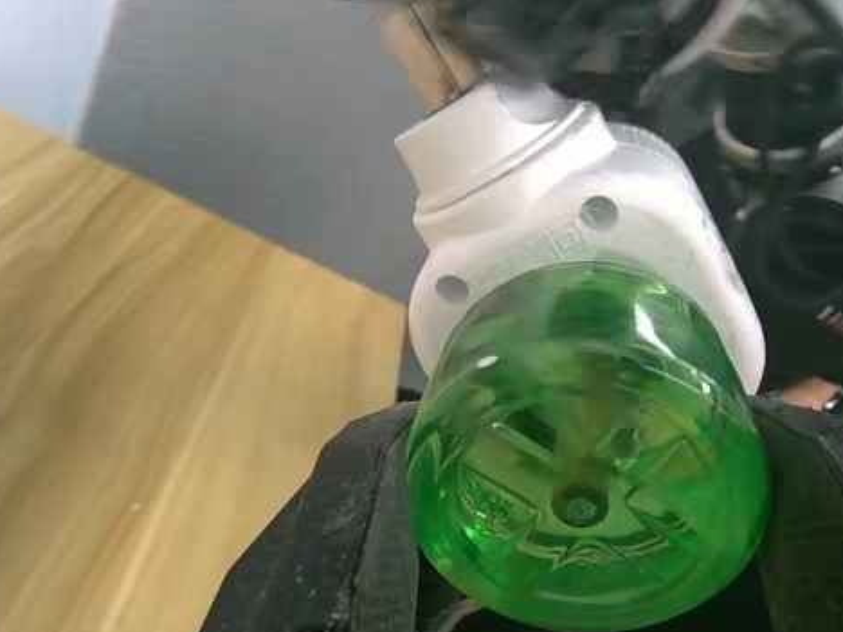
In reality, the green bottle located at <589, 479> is 4.1 centimeters wide.
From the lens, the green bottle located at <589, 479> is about 8.4 centimeters away.
